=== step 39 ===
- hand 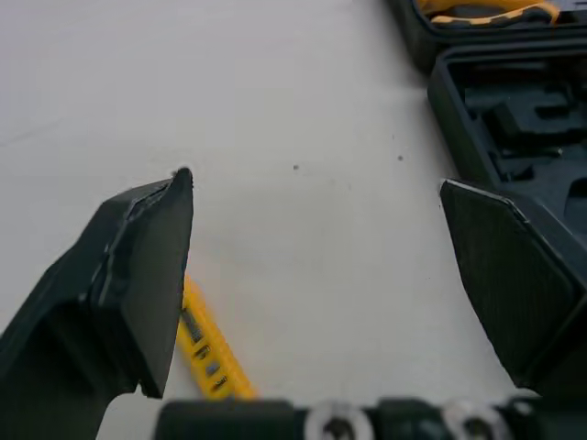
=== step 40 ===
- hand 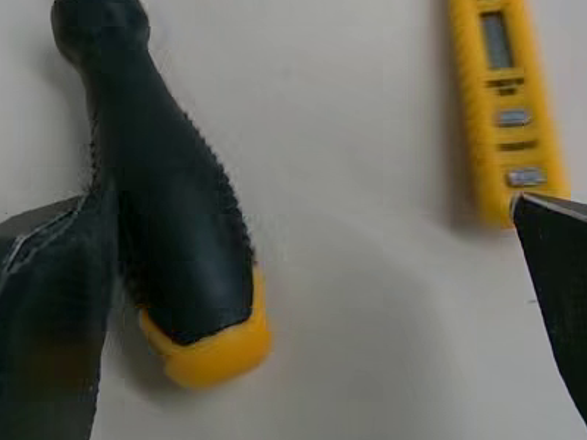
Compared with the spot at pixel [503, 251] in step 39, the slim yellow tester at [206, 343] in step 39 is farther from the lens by 9.4 centimeters.
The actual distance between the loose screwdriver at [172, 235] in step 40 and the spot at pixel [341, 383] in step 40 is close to 4.1 centimeters.
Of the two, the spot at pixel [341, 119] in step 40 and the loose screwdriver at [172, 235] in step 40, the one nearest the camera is the loose screwdriver at [172, 235] in step 40.
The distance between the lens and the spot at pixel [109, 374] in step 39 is 6.2 centimeters.
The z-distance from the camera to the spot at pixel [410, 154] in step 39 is 22.1 centimeters.
